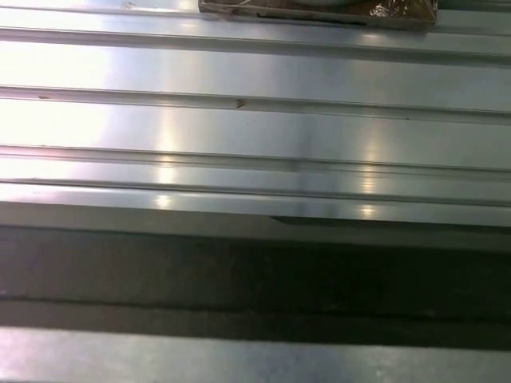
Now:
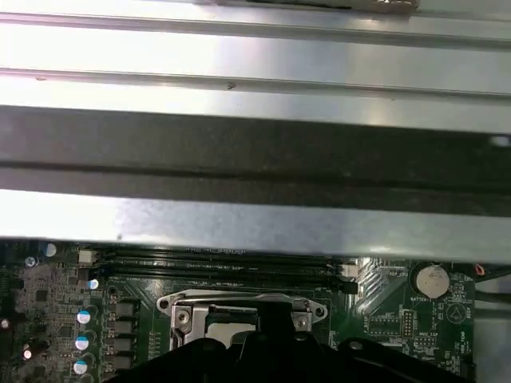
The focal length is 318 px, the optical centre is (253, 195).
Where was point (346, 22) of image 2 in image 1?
[357, 39]
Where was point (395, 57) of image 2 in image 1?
[408, 74]
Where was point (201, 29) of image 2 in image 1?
[207, 45]
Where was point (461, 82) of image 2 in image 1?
[477, 100]
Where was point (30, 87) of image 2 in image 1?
[30, 106]
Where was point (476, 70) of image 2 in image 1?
[492, 88]
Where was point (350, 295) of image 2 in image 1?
hidden
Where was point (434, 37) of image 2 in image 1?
[449, 54]
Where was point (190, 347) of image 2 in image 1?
on the gripper
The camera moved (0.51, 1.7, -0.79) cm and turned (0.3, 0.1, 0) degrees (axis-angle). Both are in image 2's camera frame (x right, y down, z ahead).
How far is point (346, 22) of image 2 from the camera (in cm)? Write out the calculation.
Match in image 1: (357, 39)
Lens distortion: small
Corrected for the turn = (357, 39) rotated by (-0.3, -0.1, 0) degrees = (356, 41)
Parallax in y = 41 - 22 = 19 px
Pixels from centre = 41 - 195 = -154 px
Depth = (focal length · move down - pixels from centre · move ahead) / parallax = (318 · 1.7 - (-154) · (-0.79)) / 19 = (540.6 - 121.66) / 19 = 418.94 / 19 = 22.0 cm
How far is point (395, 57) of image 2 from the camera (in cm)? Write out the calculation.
Match in image 1: (408, 74)
Lens distortion: small
Corrected for the turn = (408, 74) rotated by (-0.3, -0.1, 0) degrees = (407, 76)
Parallax in y = 76 - 57 = 19 px
Pixels from centre = 76 - 195 = -119 px
Depth = (focal length · move down - pixels from centre · move ahead) / parallax = (318 · 1.7 - (-119) · (-0.79)) / 19 = (540.6 - 94.01) / 19 = 446.59 / 19 = 23.5 cm
